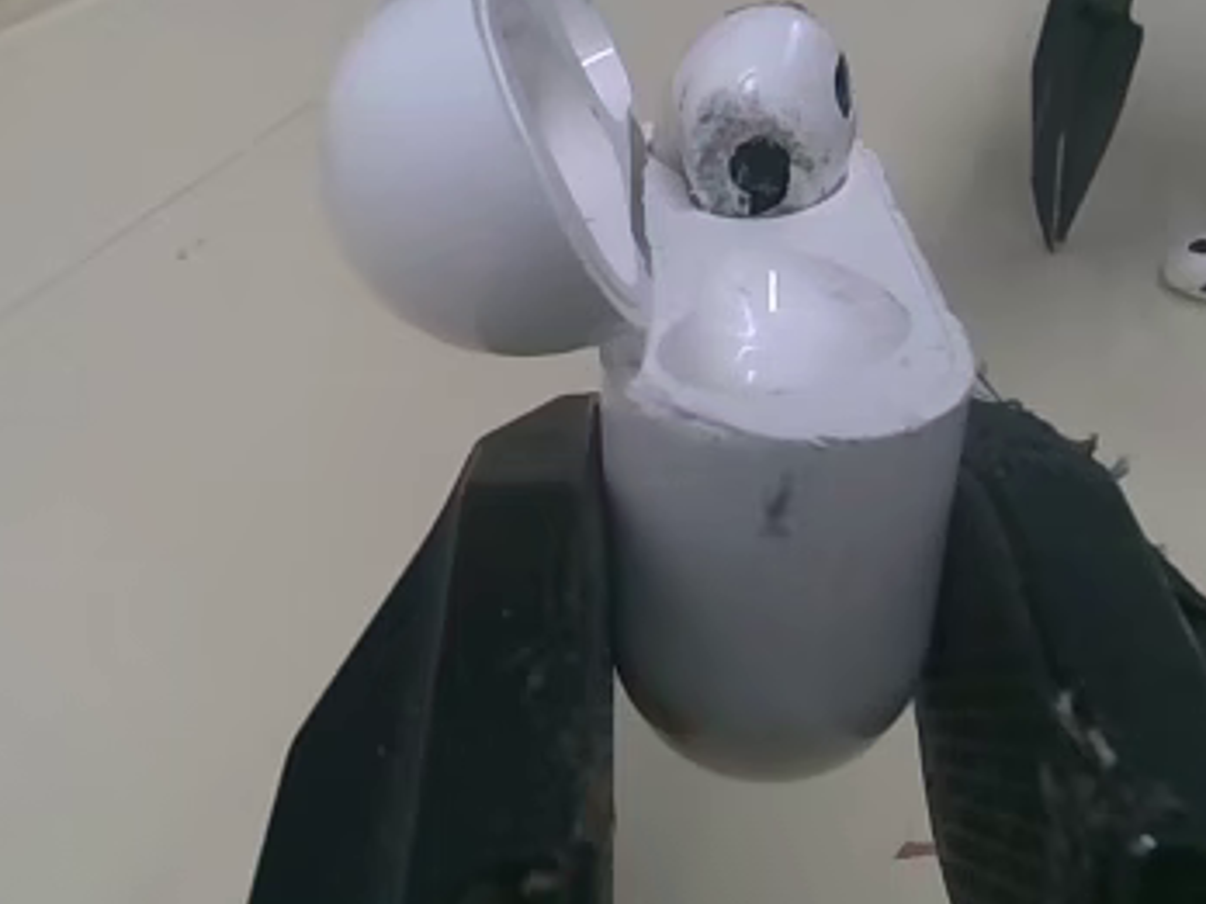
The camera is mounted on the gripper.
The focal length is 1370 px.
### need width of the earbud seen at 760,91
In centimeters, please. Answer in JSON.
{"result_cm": 1}

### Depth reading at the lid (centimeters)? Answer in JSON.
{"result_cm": 7}

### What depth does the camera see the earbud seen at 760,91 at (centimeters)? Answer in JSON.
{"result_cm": 8}

